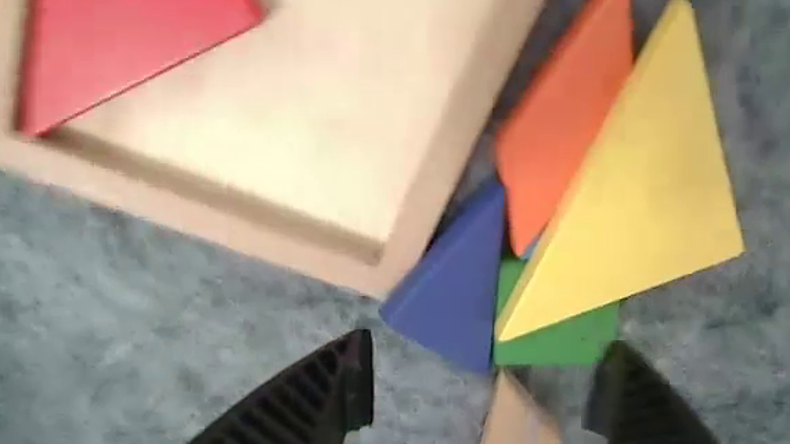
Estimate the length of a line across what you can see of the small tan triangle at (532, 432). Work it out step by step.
Actual span: about 2.5 cm
Edge pixels: (485, 423), (561, 438)
Apparent span = sqrt((561 - 485)^2 + (438 - 423)^2) = 77 px
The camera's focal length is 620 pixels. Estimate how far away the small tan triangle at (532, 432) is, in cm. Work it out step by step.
Depth = focal length * actual span / apparent span = 620 * 2.5 / 77 = 20.1 cm
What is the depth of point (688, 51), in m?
0.141
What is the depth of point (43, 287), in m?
0.189
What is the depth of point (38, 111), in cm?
15.5
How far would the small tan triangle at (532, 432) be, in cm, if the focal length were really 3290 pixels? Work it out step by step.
Depth = focal length * actual span / apparent span = 3290 * 2.5 / 77 = 106.8 cm
